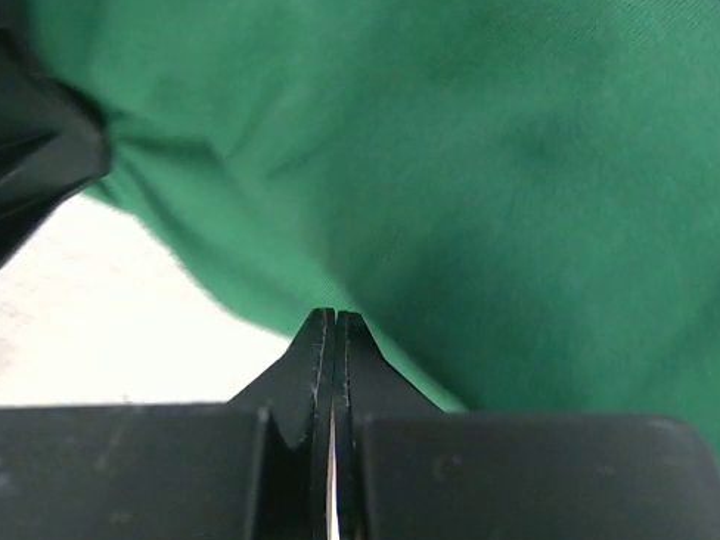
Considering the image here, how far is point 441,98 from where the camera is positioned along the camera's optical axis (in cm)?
12.7

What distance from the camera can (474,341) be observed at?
0.435ft

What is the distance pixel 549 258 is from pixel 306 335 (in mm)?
54

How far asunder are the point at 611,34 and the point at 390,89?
0.046 metres

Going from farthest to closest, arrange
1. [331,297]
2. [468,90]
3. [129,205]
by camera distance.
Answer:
[129,205] → [331,297] → [468,90]

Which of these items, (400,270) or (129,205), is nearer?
(400,270)

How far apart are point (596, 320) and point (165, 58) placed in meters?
0.116

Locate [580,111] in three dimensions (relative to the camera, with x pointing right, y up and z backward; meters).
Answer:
(0.045, 0.032, -0.117)

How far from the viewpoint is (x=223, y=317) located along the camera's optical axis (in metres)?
0.228

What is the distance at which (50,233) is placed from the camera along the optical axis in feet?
0.762

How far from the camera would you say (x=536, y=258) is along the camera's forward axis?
125 millimetres

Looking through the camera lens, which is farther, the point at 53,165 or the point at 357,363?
the point at 53,165

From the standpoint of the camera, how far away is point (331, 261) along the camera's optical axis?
0.147 metres

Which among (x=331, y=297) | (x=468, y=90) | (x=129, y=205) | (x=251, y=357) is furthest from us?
(x=251, y=357)

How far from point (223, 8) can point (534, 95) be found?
0.072 metres

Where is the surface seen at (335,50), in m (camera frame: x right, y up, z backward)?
(-0.005, 0.049, -0.127)

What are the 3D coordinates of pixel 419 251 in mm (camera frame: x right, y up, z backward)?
(14, 4, -134)

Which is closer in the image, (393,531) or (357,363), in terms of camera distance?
(393,531)

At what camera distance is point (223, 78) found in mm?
138

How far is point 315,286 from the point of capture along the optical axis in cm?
16.1

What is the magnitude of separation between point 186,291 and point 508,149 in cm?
14.8

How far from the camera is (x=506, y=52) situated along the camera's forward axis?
12.0 cm

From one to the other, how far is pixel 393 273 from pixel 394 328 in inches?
0.53
